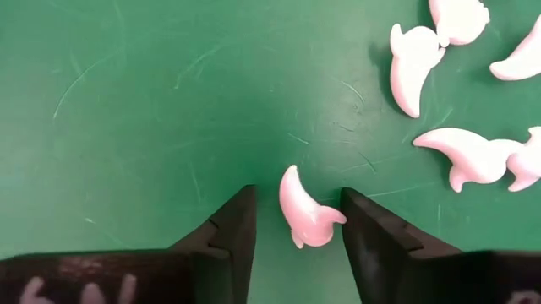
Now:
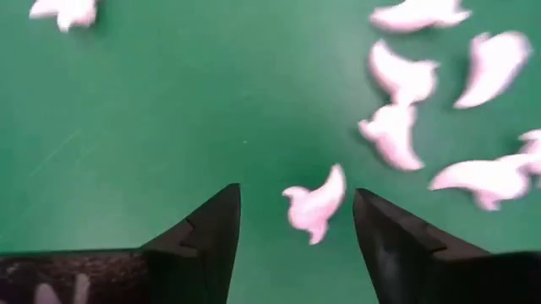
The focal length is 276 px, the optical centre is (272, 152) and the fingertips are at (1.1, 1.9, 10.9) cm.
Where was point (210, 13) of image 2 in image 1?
out of view
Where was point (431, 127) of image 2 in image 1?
[449, 83]
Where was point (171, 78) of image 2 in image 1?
out of view
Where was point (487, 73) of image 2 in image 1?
[534, 43]
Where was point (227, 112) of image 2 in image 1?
out of view
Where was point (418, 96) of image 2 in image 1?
[454, 40]
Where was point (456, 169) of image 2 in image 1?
[449, 133]
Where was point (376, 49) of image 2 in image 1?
out of view
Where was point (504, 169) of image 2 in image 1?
[495, 151]
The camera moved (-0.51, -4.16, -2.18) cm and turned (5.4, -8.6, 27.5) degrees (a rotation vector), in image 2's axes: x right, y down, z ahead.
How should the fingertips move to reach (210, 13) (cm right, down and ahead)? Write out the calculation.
In image 1: out of view, so can't triangulate
Depth ≈ 13.5 cm
Right of the camera = (x - centre x) * depth / focal length = (210 - 272) * 13.5 / 276 = -3.0 cm
Down from the camera = (y - centre y) * depth / focal length = (13 - 152) * 13.5 / 276 = -6.8 cm
Offset = (right, down, depth) - fingertips = (-3.0, -6.8, 13.5) - (1.1, 1.9, 10.9) = (-4.1, -8.7, 2.6) cm
Would closing now pinch that exact spot? no
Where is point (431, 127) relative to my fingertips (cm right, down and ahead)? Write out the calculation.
In image 1: (449, 83)
Lens distortion: small
Corrected for the turn = (449, 83) rotated by (-5.4, 8.6, -27.5) degrees = (453, 15)
Shift in y = 15 - 127 = -112 px
Pixels from centre = 15 - 152 = -137 px
Depth = (focal length * move down - pixels from centre * move ahead) / shift = (276 * (-4.16) - (-137) * (-2.18)) / (-112) = (-1148.16 - 298.66) / (-112) = -1446.82 / (-112) = 12.9 cm
Right of the camera = (x - centre x) * depth / focal length = (431 - 272) * 12.9 / 276 = 7.4 cm
Down from the camera = (y - centre y) * depth / focal length = (127 - 152) * 12.9 / 276 = -1.2 cm
Offset = (right, down, depth) - fingertips = (7.4, -1.2, 12.9) - (1.1, 1.9, 10.9) = (6.3, -3.1, 2.0) cm
Would closing now pinch that exact spot? no
